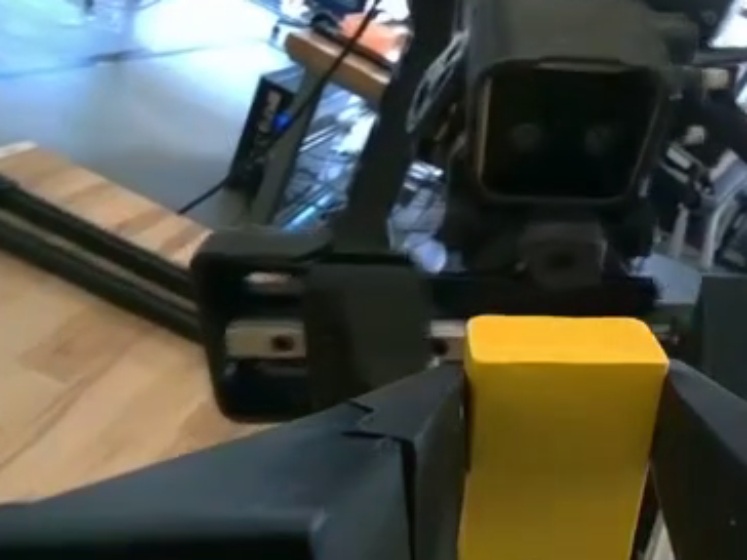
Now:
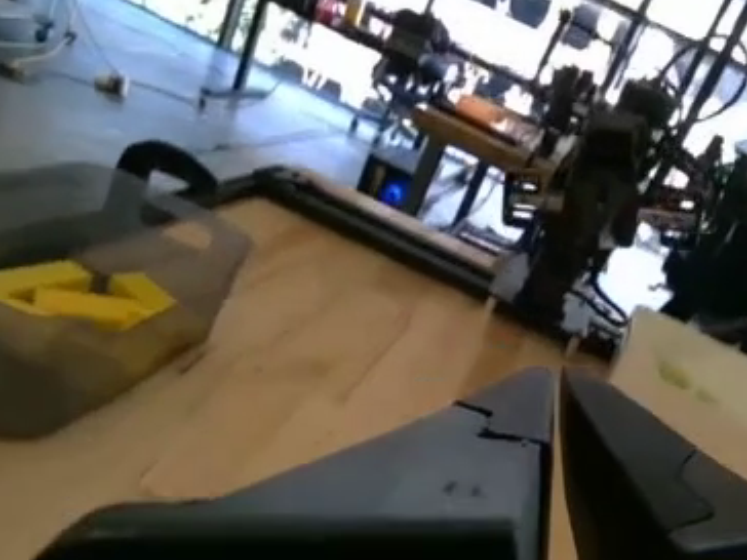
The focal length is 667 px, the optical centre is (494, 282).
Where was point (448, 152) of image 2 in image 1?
[328, 86]
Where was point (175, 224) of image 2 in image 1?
out of view
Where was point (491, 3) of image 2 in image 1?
out of view
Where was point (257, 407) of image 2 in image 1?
out of view
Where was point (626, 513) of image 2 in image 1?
on the gripper
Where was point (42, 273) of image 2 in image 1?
out of view
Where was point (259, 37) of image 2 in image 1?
out of view
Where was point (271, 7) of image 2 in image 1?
out of view
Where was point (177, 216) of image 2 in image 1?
out of view
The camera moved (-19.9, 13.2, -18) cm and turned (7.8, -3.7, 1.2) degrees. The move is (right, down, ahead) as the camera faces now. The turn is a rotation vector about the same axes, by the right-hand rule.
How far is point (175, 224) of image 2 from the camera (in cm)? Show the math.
Same point in image 1: out of view, so can't triangulate
Depth ≈ 49.3 cm
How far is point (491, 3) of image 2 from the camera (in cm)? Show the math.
Same point in image 1: out of view, so can't triangulate
Depth ≈ 445.4 cm
